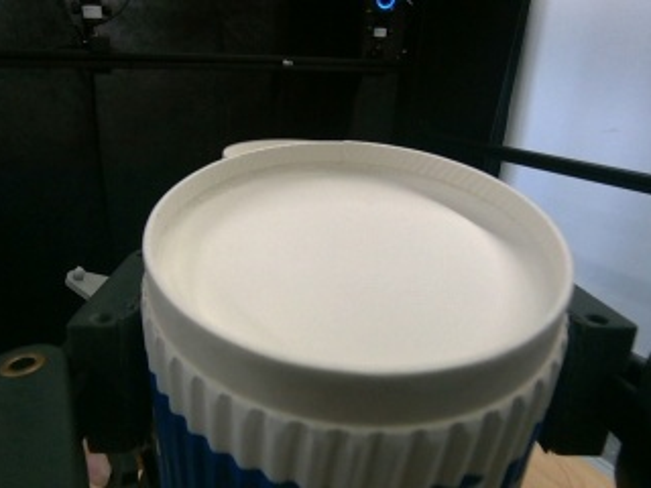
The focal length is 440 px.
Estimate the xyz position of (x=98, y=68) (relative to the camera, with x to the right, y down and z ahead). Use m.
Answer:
(-0.555, -0.432, 1.034)

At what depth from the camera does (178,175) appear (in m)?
1.303

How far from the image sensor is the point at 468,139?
147.4cm

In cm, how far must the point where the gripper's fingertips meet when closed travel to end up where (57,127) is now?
122.3

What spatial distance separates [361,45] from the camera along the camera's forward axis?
1.451m

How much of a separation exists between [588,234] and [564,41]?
2.275ft

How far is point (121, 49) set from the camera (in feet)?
3.544

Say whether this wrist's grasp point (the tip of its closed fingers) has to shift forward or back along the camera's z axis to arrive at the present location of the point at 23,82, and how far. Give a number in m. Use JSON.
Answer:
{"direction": "forward", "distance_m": 0.881}

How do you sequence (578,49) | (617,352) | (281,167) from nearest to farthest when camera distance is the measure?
(617,352) < (281,167) < (578,49)

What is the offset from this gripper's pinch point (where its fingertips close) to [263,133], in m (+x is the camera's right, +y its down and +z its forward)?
(-0.199, -0.360, 1.286)

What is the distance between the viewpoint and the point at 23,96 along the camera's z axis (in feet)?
3.292

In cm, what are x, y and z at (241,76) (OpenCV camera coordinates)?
(-25.0, -49.6, 128.6)

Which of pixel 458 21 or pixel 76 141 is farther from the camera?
pixel 458 21

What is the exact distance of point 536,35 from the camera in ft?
5.430

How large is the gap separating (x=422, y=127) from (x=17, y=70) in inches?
48.55

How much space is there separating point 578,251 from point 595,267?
0.079 m

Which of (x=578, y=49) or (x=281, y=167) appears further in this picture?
(x=578, y=49)

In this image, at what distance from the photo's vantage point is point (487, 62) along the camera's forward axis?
139.6 centimetres

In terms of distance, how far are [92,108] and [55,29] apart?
7.91 inches

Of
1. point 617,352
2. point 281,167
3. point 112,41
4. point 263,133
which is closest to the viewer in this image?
point 617,352

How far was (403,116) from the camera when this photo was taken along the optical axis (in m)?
1.633

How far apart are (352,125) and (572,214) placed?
35.65 inches

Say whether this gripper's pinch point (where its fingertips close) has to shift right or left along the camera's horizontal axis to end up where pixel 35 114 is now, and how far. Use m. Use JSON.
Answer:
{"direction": "left", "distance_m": 0.718}

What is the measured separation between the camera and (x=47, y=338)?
123.9 cm

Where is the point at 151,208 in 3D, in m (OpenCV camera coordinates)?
(-0.524, -0.108, 1.292)

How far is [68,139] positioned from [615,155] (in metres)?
1.715
